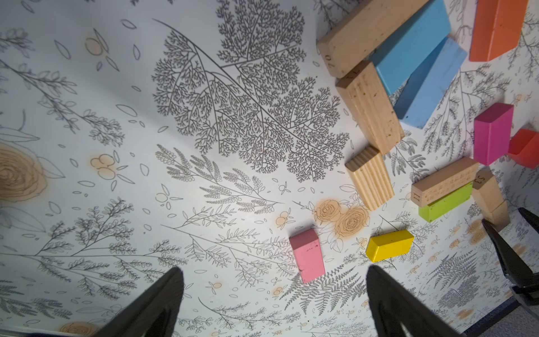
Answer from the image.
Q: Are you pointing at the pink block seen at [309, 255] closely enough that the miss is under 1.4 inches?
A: no
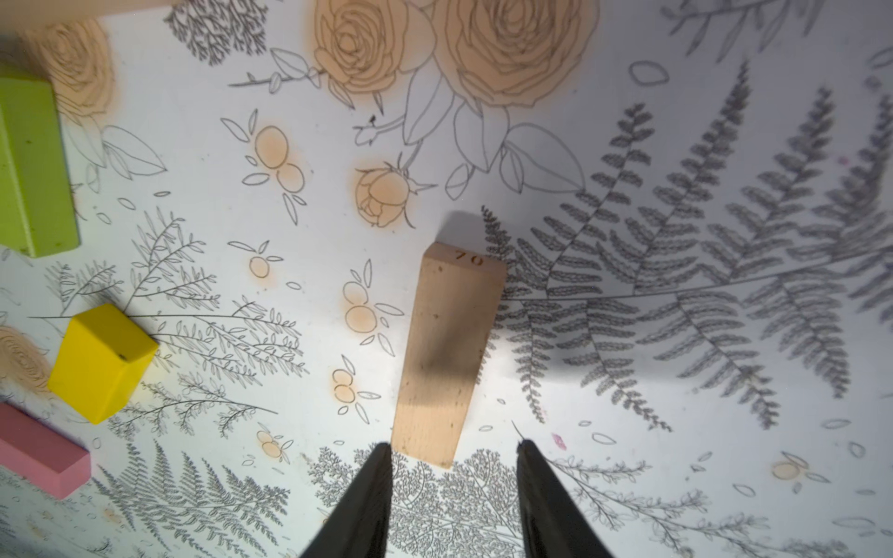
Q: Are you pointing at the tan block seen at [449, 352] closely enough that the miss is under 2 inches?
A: yes
